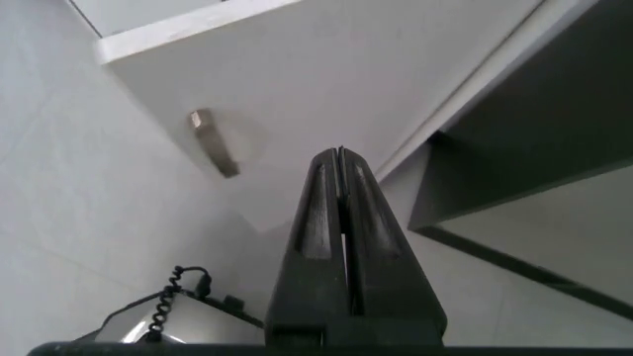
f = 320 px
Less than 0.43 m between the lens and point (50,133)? No.
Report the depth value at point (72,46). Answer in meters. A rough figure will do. 1.07 m.
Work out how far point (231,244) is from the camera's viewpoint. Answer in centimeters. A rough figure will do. 94 cm.
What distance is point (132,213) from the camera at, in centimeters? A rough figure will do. 95 cm.
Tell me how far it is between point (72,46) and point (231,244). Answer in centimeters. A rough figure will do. 86 cm.
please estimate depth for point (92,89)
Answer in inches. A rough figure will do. 41 in.
